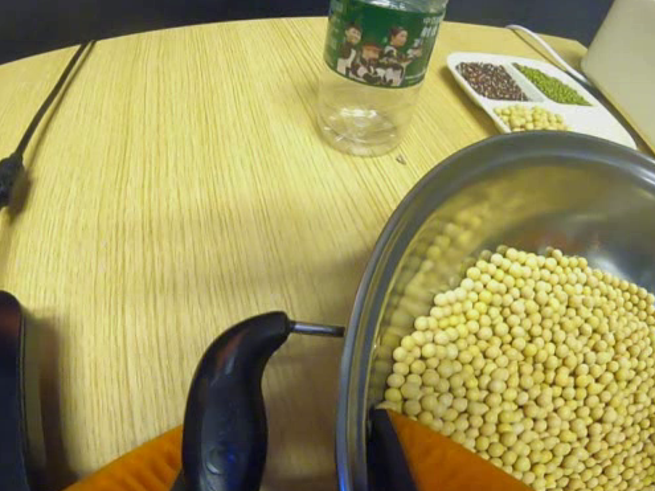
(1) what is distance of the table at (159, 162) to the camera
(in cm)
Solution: about 23.3 cm
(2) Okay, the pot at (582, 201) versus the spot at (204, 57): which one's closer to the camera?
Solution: the pot at (582, 201)
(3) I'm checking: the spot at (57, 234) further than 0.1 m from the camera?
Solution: yep
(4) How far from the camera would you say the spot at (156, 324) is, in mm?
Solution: about 173 mm
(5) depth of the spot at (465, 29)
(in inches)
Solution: about 17.0 in
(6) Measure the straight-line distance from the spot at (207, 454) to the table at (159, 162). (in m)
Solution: about 0.195 m
